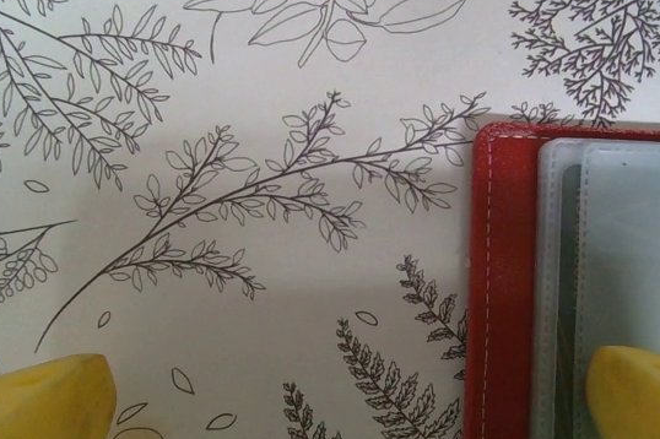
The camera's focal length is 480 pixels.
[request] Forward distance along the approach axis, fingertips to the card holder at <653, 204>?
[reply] 2.0 centimetres
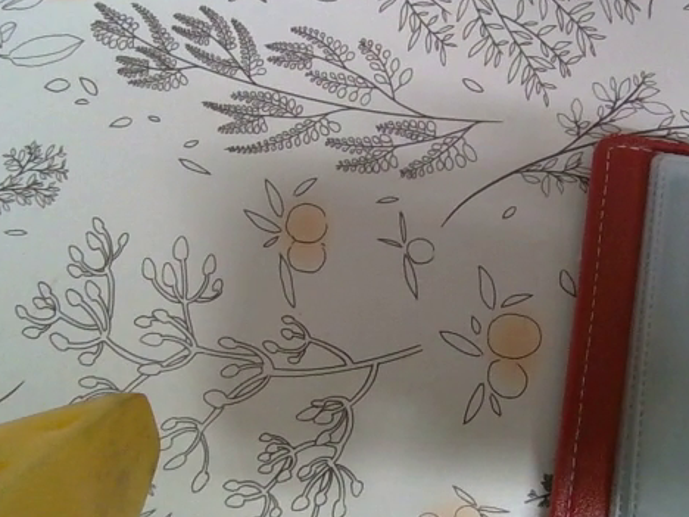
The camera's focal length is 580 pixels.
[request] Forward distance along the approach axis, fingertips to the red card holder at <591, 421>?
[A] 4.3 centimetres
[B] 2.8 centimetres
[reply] [B] 2.8 centimetres
